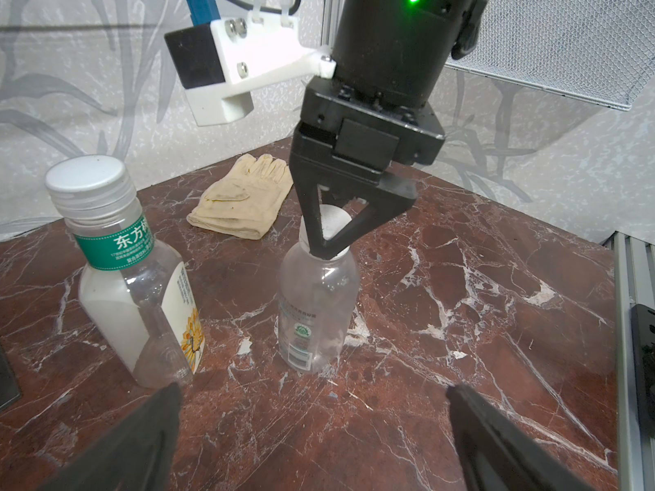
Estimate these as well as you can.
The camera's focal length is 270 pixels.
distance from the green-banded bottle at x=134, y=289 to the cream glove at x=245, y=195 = 0.339 m.
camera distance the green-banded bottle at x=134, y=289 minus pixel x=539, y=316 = -0.211 m.
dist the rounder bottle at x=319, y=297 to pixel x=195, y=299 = 0.201 m.
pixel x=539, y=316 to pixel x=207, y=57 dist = 0.470 m.
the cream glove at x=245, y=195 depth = 0.501 m.
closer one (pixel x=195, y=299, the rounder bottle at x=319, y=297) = The rounder bottle at x=319, y=297.
